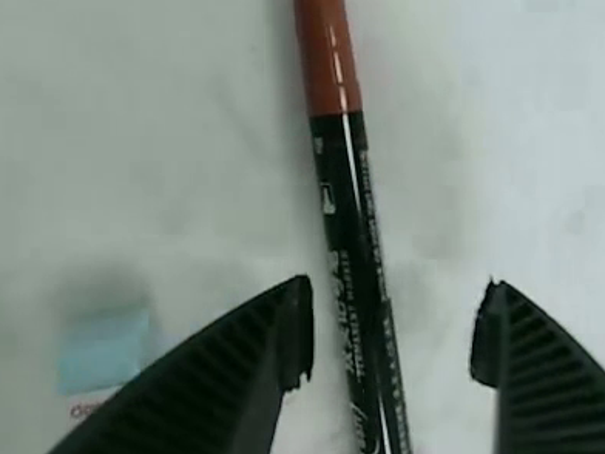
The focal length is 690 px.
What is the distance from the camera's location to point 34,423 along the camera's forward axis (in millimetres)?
168

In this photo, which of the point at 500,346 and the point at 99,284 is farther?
the point at 99,284

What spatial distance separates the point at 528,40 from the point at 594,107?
2.1cm

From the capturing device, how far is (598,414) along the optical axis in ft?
0.319

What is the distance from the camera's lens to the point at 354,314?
0.497 feet

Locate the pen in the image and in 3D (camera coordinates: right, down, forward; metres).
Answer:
(354, 278), at (0.011, 0.011, 0.150)

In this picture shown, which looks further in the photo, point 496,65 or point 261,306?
point 496,65

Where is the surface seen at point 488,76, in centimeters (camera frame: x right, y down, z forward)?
(4.1, -3.3, 14.9)

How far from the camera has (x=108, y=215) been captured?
157 mm

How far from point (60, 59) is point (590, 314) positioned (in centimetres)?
13.1

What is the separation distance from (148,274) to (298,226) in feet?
0.114

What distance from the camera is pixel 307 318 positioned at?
13.1cm

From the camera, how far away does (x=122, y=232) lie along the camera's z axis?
0.158 meters

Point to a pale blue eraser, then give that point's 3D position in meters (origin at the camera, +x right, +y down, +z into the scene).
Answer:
(104, 346), at (-0.041, 0.025, 0.150)

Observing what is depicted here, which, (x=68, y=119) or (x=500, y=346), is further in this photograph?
(x=68, y=119)

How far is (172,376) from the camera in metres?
0.101

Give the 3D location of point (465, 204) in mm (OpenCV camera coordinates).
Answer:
(37, -5, 155)

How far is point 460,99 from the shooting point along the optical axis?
0.150 m

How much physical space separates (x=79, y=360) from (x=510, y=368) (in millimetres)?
89
